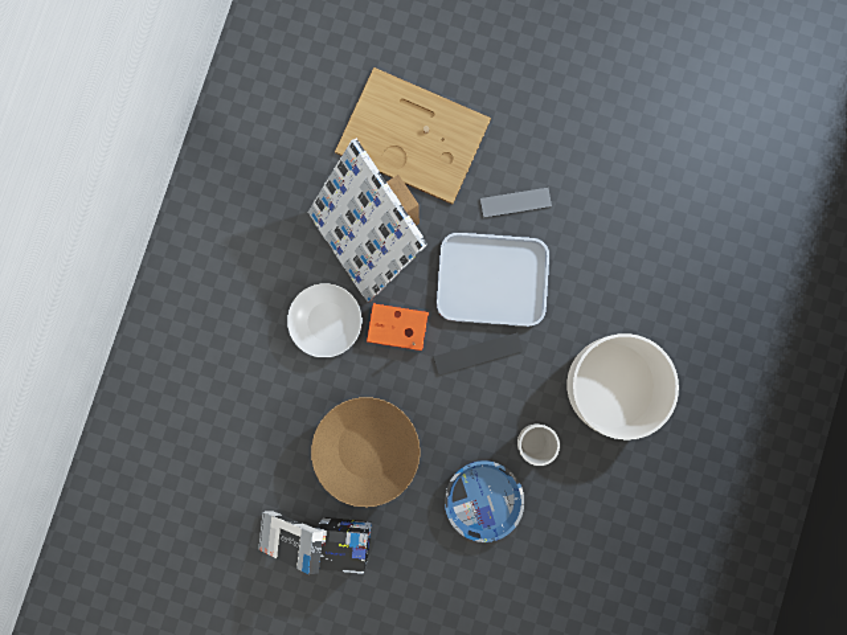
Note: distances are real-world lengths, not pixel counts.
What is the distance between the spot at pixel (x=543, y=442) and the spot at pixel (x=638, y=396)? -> 16.2 cm.
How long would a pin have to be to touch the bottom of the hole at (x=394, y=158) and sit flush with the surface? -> 0.4 cm.
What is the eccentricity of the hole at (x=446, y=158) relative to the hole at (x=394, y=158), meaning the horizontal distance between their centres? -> 8.2 cm.
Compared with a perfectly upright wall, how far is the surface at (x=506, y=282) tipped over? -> 90°.
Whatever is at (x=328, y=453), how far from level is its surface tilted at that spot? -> 49°.
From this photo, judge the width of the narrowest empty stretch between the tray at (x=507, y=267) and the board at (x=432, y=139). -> 4.9 cm.
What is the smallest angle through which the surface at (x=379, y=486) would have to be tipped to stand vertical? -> 41°.
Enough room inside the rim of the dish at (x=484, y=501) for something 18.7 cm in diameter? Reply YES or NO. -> NO.
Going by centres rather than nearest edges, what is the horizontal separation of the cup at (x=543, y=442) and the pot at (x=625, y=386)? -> 14.8 cm.
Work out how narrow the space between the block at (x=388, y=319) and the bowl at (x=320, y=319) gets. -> 1.2 cm.
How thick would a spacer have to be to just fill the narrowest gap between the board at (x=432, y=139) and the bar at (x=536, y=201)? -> 3.6 cm.
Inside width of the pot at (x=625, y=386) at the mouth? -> 14.3 cm.
